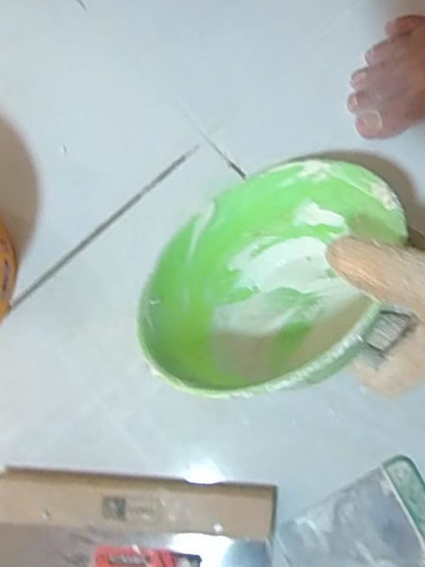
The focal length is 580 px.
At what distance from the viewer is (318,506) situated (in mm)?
422

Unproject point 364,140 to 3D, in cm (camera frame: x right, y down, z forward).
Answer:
(12.2, -11.4, 44.8)

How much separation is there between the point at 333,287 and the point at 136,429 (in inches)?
7.14

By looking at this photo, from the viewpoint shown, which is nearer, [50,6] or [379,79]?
[379,79]

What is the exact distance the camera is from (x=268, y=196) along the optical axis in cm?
40.2

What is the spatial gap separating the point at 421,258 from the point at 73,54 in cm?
35.9

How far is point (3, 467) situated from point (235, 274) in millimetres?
217

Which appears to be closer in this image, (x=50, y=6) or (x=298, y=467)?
(x=298, y=467)

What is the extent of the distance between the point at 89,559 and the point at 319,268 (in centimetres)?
26.0

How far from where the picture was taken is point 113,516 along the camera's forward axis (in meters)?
0.427

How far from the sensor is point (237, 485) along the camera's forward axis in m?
0.432

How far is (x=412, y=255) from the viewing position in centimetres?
27.1

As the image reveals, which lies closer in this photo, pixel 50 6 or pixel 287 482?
pixel 287 482

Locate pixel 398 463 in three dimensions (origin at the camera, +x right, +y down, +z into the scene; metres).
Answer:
(0.134, 0.130, 0.418)

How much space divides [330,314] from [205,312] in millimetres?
83

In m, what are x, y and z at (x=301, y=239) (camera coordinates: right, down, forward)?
(0.064, -0.032, 0.408)

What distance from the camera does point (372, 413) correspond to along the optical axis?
431 mm

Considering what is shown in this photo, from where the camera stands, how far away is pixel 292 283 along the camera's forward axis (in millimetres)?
404

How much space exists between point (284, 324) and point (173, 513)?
156mm

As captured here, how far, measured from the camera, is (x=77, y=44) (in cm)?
49.2

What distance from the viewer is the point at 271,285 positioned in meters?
0.411
